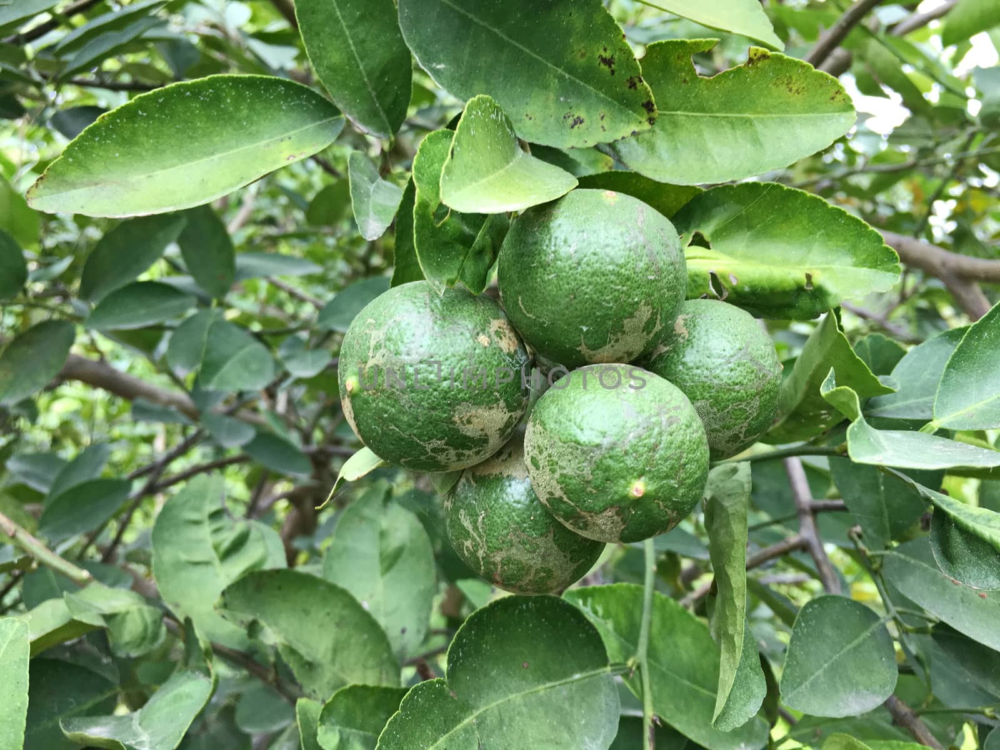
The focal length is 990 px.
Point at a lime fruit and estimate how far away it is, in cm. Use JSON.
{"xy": [433, 377], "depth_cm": 23.9}
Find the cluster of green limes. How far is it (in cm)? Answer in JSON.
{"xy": [591, 402], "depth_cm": 23.3}
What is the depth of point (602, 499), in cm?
22.9
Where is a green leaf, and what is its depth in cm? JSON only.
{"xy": [187, 147], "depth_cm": 25.3}
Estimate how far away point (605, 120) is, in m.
0.250
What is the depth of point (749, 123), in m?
0.260
